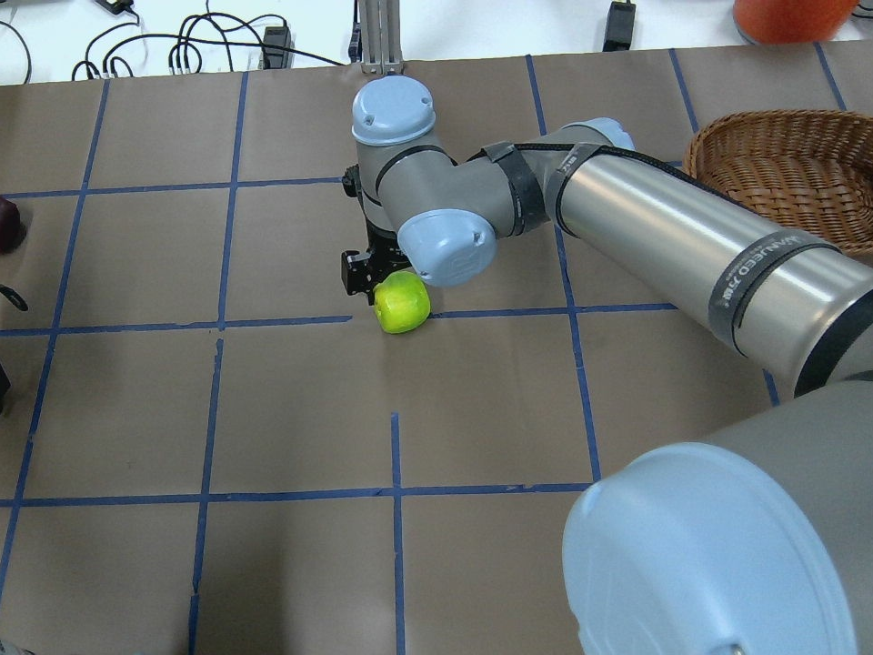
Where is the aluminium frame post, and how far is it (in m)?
(379, 20), 0.974 m
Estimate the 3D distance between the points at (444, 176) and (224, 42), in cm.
84.3
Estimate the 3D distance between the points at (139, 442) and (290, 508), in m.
0.221
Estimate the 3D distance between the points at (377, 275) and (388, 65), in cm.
43.9
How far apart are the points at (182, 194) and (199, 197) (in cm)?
3.0
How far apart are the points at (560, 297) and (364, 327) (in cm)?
27.6
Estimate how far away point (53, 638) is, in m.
0.740
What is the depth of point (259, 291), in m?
0.911
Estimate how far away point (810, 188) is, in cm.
90.9
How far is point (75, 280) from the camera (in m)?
0.940
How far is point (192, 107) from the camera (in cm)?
105.8
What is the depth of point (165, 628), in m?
0.738
